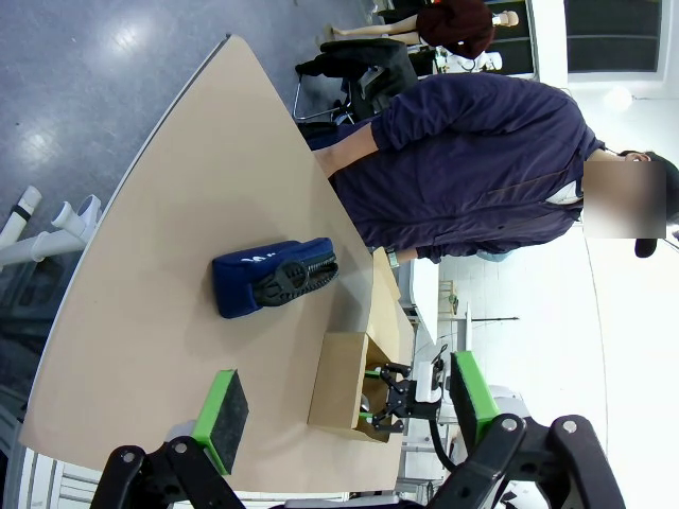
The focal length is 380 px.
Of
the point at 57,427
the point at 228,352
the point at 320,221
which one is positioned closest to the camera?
the point at 57,427

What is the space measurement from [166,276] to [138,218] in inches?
2.76

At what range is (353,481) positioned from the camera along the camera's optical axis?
32.25 inches

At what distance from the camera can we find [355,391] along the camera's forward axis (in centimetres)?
64.8

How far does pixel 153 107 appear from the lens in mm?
1274

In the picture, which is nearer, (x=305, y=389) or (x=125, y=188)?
(x=125, y=188)

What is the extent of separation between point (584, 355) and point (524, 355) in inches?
29.25

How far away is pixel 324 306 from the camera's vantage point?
0.736m

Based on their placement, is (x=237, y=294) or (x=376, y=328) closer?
(x=237, y=294)

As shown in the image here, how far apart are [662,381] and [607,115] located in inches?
136.84

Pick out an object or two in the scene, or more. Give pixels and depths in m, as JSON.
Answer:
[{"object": "table", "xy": [181, 244], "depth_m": 0.409}, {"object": "pouch", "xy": [271, 280], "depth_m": 0.423}, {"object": "box", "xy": [340, 383], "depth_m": 0.668}]

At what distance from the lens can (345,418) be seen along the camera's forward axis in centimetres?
62.8

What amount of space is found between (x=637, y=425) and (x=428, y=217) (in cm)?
417.9

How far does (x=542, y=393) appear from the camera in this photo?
3759 millimetres

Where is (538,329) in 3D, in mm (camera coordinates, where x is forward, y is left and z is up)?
(4188, -2395, -837)

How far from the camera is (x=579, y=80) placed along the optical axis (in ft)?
13.823

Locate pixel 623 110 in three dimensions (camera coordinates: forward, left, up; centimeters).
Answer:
(395.8, -386.9, 204.7)

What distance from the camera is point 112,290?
1.053ft
